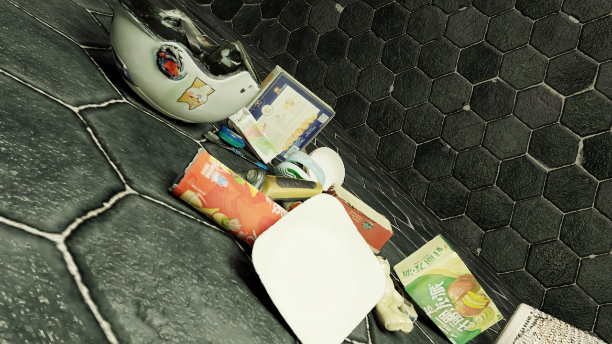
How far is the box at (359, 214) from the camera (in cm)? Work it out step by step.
Edge pixels: (335, 183), (384, 244)
True size across the line of sight ≈ 17.6 cm
Size in pixels = sqrt((384 - 335)^2 + (244 - 183)^2) = 78 px
Focal length ≈ 440 px
Depth = focal length * true size / size in pixels = 440 * 17.6 / 78 = 99.3 cm
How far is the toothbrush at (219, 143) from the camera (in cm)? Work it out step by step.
Edge pixels: (204, 134), (268, 166)
True size across the line of sight ≈ 14.4 cm
Size in pixels = sqrt((268 - 204)^2 + (166 - 134)^2) = 72 px
Depth = focal length * true size / size in pixels = 440 * 14.4 / 72 = 88.0 cm
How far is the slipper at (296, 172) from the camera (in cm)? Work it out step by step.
Edge pixels: (275, 166), (324, 183)
True size across the line of sight ≈ 10.7 cm
Size in pixels = sqrt((324 - 275)^2 + (183 - 166)^2) = 52 px
Depth = focal length * true size / size in pixels = 440 * 10.7 / 52 = 90.5 cm
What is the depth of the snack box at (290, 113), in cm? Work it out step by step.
Edge pixels: (261, 83), (319, 132)
True size across the line of sight ≈ 17.7 cm
Size in pixels = sqrt((319 - 261)^2 + (132 - 83)^2) = 76 px
Depth = focal length * true size / size in pixels = 440 * 17.7 / 76 = 102.5 cm
